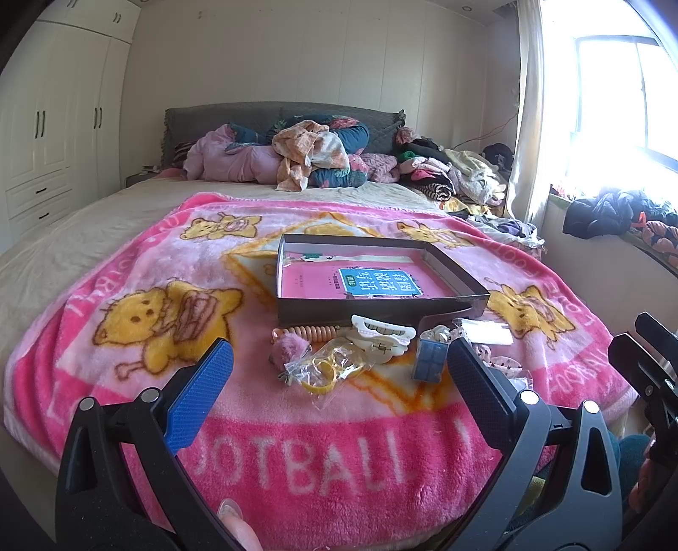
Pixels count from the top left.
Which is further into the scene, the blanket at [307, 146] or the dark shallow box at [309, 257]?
The blanket, I'd say.
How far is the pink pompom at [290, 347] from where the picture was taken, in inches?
Close to 9.1 in.
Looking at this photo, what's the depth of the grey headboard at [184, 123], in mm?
Estimated at 1727 mm.
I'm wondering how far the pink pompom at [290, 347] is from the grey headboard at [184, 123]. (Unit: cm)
My estimate is 239.3 cm.
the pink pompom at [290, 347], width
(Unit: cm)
Somewhere near 2.6 cm.
